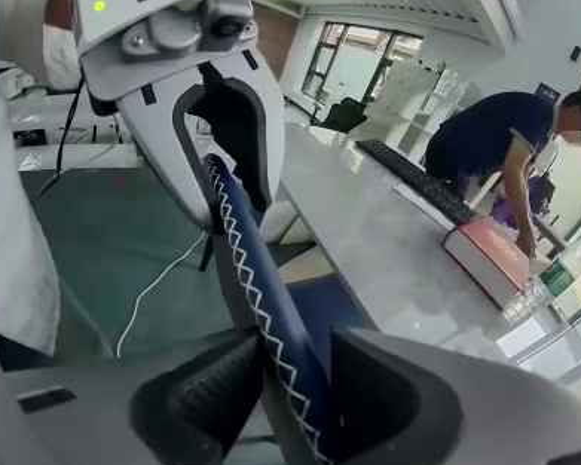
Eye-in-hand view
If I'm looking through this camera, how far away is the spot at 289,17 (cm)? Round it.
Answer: 428 cm
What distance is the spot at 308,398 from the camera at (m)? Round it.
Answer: 0.08 m
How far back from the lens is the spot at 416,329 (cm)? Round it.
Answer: 24 cm
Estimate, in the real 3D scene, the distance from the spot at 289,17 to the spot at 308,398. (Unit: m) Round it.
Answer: 6.93 m
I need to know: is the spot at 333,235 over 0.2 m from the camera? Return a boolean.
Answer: true
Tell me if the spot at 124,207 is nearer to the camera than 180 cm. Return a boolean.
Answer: true
